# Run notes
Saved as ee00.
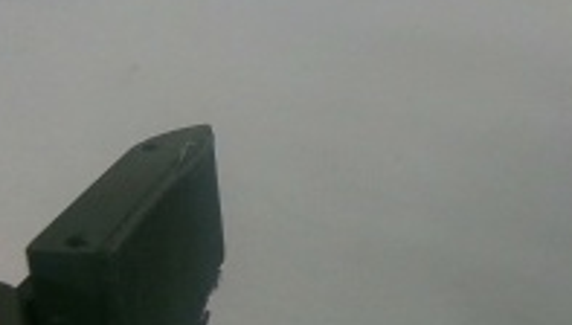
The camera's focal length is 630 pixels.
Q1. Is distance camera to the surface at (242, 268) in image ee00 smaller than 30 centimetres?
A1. yep

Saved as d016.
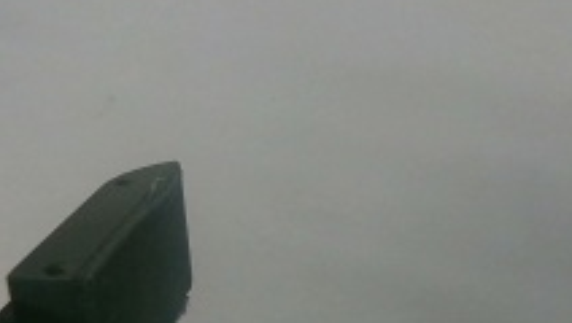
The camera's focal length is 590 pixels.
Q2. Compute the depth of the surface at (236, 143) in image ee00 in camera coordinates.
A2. 16.9 centimetres

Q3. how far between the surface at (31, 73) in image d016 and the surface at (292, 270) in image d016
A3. 11.1 centimetres

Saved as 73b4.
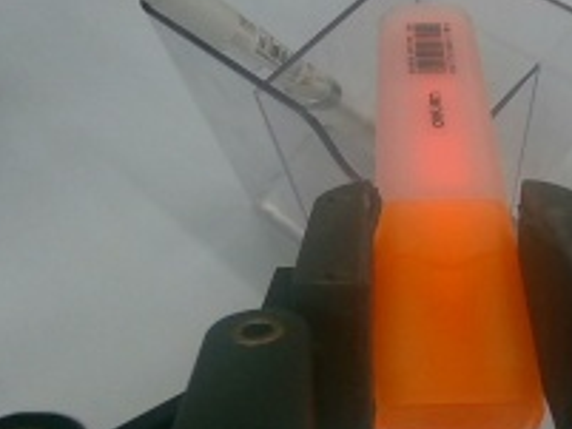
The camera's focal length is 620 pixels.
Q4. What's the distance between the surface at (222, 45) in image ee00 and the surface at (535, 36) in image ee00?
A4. 9.0 centimetres

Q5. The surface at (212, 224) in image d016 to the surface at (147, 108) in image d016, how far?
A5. 4.7 centimetres

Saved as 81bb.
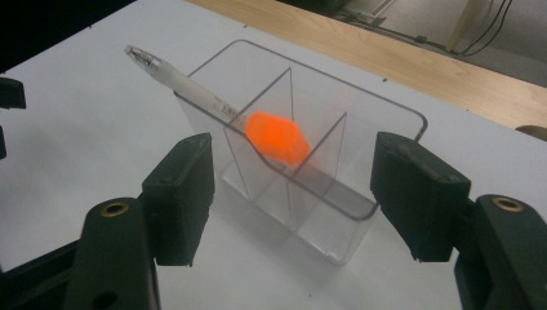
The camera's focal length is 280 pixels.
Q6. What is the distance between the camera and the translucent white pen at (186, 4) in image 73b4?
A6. 16.3 centimetres

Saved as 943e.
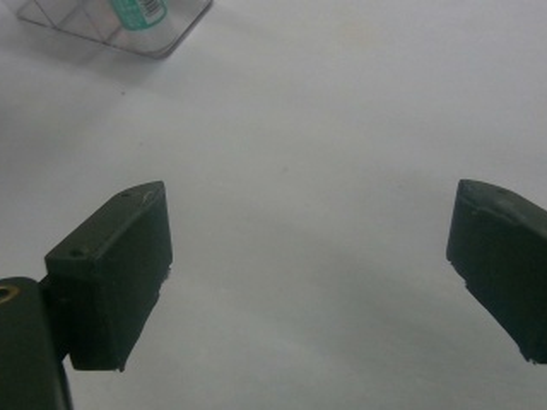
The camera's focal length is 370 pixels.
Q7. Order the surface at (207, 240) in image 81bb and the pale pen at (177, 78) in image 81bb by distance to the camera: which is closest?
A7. the pale pen at (177, 78) in image 81bb

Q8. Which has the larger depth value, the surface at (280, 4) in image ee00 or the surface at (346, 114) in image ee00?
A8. the surface at (280, 4) in image ee00

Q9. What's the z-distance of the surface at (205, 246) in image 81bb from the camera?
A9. 21.1 centimetres

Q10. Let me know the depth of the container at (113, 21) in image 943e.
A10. 20.6 centimetres

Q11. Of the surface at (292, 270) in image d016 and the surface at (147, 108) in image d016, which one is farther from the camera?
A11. the surface at (147, 108) in image d016

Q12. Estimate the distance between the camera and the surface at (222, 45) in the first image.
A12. 18.9 centimetres

